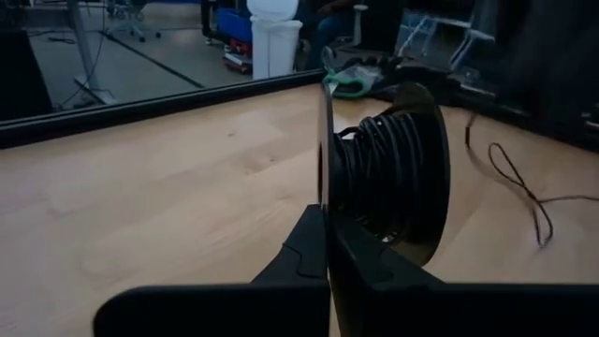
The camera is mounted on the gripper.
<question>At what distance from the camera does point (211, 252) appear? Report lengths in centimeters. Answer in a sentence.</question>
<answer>Measured from the camera, point (211, 252) is 21.2 cm away.</answer>
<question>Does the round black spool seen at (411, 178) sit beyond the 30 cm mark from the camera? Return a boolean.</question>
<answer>false</answer>
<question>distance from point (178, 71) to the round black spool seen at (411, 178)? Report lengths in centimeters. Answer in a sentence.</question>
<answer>The vector from point (178, 71) to the round black spool seen at (411, 178) has a length of 332.6 cm.</answer>
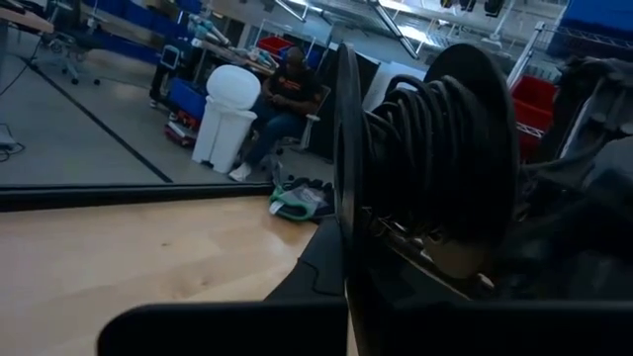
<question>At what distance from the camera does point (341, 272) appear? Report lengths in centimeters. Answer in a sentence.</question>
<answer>Measured from the camera, point (341, 272) is 7.0 cm away.</answer>
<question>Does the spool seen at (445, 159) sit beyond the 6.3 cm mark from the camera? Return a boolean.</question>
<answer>true</answer>
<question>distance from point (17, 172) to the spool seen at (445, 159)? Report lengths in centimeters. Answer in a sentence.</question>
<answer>The vector from point (17, 172) to the spool seen at (445, 159) has a length of 227.6 cm.</answer>
